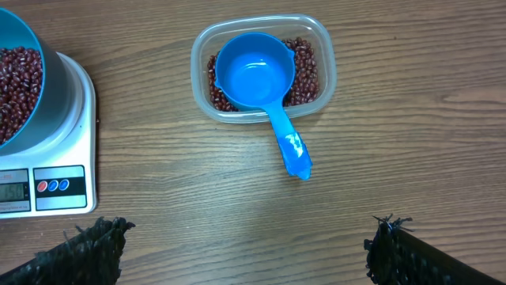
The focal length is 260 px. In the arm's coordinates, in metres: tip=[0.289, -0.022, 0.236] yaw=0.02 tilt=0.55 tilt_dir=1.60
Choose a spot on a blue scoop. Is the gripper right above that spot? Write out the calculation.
Blue scoop: at (255, 63)
Going straight down, the gripper lands at: (252, 189)
Offset right in the picture ≈ 0.003 m
Offset up in the picture ≈ 0.159 m
Picture right, in the arm's axes = (cos(yaw), sin(yaw)) = (cos(0.02), sin(0.02)) = (1.000, 0.020)
Picture up, in the arm's axes = (-sin(yaw), cos(yaw)) = (-0.020, 1.000)
Move = offset right · picture right + offset up · picture up = 0.003 · (1.000, 0.020) + 0.159 · (-0.020, 1.000) = (0.000, 0.159) m
New position = tip + move = (0.289, -0.022) + (0.000, 0.159) = (0.289, 0.137) m
Distance to move = √(0.000² + 0.159²) = 0.159 m
Lined up (within 0.02 m)? 0.159 ≥ 0.02, so no
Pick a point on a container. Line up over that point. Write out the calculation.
Container: at (290, 26)
Going straight down, the gripper lands at: (252, 189)
Offset right in the picture ≈ 0.044 m
Offset up in the picture ≈ 0.192 m
Picture right, in the arm's axes = (cos(yaw), sin(yaw)) = (cos(0.02), sin(0.02)) = (1.000, 0.020)
Picture up, in the arm's axes = (-sin(yaw), cos(yaw)) = (-0.020, 1.000)
Move = offset right · picture right + offset up · picture up = 0.044 · (1.000, 0.020) + 0.192 · (-0.020, 1.000) = (0.040, 0.193) m
New position = tip + move = (0.289, -0.022) + (0.040, 0.193) = (0.329, 0.171) m
Distance to move = √(0.040² + 0.193²) = 0.197 m
Lined up before the move (within 0.02 m)? 0.197 ≥ 0.02, so no
